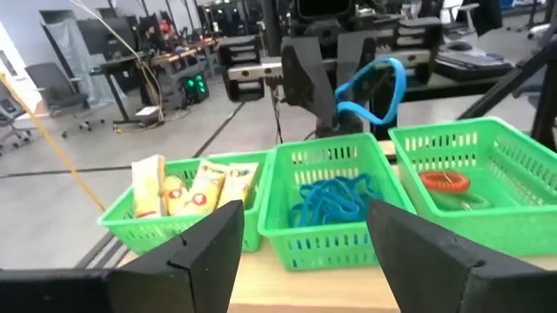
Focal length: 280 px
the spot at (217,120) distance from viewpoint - 12.3 ft
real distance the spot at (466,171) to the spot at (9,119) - 19.3 ft
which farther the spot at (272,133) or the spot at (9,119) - The spot at (9,119)
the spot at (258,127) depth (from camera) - 10.8 ft
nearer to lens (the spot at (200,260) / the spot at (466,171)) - The spot at (200,260)
